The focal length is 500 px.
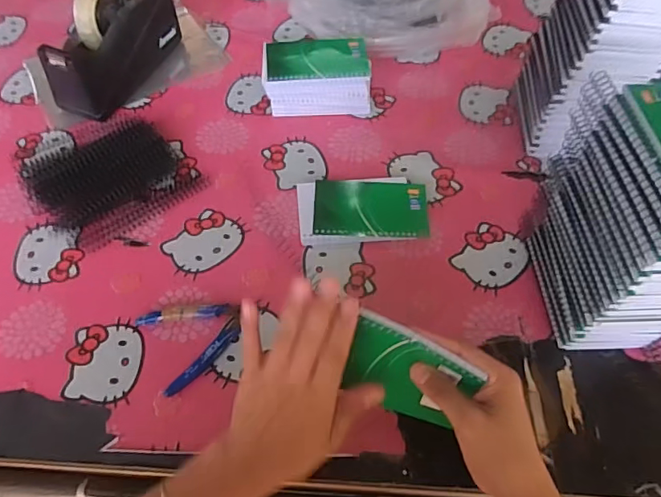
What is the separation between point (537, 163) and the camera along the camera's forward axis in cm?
62.7

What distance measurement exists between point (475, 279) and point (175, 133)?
418 mm

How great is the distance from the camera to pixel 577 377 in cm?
48.1

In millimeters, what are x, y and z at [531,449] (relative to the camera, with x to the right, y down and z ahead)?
(144, 146, 360)

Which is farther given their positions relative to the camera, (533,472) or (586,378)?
(586,378)

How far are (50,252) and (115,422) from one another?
0.712 ft

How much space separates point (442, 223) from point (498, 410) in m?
0.259

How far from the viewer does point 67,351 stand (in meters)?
0.477

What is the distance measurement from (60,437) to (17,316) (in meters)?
0.142

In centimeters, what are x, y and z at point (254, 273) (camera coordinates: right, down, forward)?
(-8.3, 2.7, 52.9)

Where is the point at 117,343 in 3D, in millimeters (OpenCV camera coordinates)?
(-212, 95, 484)

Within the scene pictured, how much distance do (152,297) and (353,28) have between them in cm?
45.2

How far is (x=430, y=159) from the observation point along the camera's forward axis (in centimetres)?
63.0

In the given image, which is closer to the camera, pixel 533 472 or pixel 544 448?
pixel 533 472

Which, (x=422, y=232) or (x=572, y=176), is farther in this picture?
(x=422, y=232)

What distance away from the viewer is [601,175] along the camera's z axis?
0.412 meters

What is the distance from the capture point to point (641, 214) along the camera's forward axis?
1.204 ft

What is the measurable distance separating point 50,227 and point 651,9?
2.130 feet

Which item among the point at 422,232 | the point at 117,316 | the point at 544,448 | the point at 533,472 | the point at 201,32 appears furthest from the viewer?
the point at 201,32

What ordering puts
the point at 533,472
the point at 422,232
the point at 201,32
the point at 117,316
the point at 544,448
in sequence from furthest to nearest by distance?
the point at 201,32, the point at 422,232, the point at 117,316, the point at 544,448, the point at 533,472

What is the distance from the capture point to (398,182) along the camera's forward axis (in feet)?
1.957

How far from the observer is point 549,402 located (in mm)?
469

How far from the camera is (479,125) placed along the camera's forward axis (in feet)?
2.206
